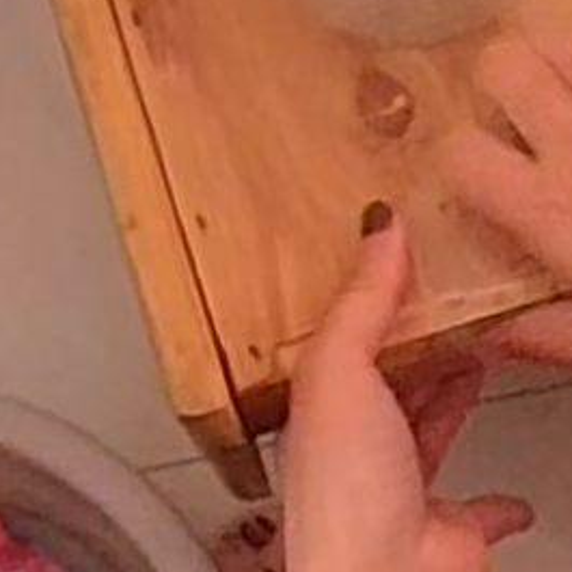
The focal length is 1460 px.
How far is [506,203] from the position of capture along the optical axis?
0.44 metres

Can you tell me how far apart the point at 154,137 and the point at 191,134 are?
1.2cm

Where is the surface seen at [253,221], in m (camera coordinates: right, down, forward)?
(-0.010, -0.021, 0.474)

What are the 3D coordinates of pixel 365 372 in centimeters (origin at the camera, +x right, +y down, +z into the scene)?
(2.4, 2.5, 43.2)

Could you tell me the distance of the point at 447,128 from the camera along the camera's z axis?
47.3 centimetres

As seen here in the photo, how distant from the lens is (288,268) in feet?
1.54

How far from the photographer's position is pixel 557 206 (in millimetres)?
421

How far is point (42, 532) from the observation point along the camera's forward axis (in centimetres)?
65.7

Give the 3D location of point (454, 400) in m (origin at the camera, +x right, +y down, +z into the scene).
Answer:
(0.061, 0.041, 0.526)

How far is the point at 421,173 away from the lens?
0.47m

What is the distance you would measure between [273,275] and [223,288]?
0.63 inches

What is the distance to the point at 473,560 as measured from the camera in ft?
1.38

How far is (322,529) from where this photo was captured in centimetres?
40.1

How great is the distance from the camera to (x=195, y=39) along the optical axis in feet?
1.62
